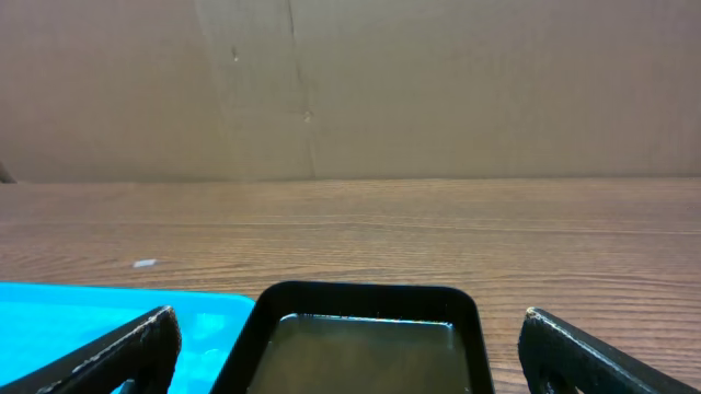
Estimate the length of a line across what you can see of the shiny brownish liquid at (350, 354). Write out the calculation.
Physical span ≈ 17.1 cm
Endpoints: (264, 354), (464, 354)
Span in the image = 464 − 264 = 200 px
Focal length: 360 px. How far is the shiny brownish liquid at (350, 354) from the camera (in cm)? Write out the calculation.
Depth = focal length × physical span / span in the image = 360 × 17.1 / 200 = 30.8 cm
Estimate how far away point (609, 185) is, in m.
0.549
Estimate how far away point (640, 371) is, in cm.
6.1
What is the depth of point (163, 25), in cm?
56.8
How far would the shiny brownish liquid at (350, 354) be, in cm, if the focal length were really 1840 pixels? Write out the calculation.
Depth = focal length × physical span / span in the image = 1840 × 17.1 / 200 = 157.3 cm
